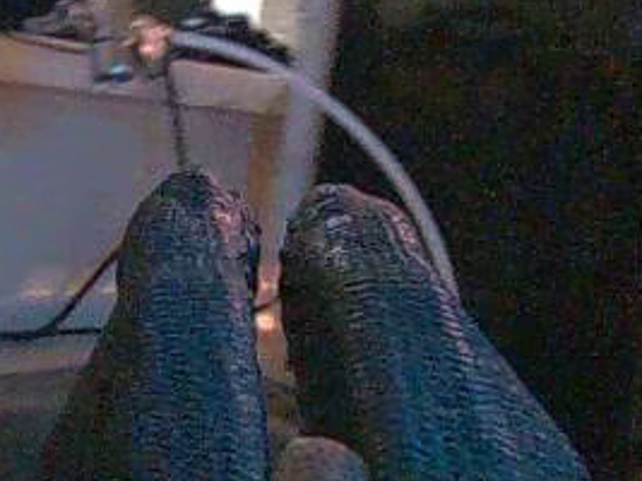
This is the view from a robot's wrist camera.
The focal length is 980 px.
**Question:** Identify whichever of the point at (405, 378) and the point at (3, 381) lies farther from the camera.
**Answer:** point at (3, 381)

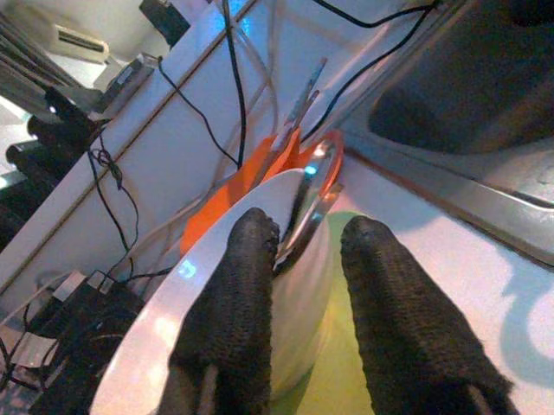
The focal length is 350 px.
**Question:** Identify whichever of the point at (202, 334) and the point at (402, 100) lies farther from the camera.
**Answer:** point at (402, 100)

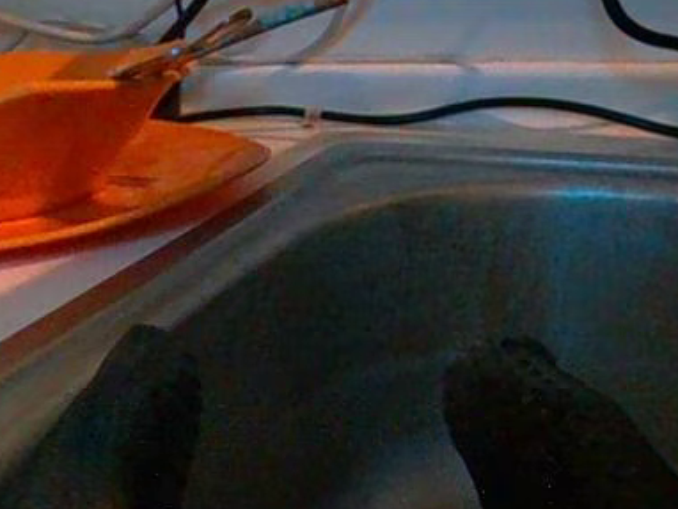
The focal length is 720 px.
**Question:** Identify whichever of the point at (646, 330) and the point at (174, 353) lies farther from the camera.
**Answer:** point at (646, 330)

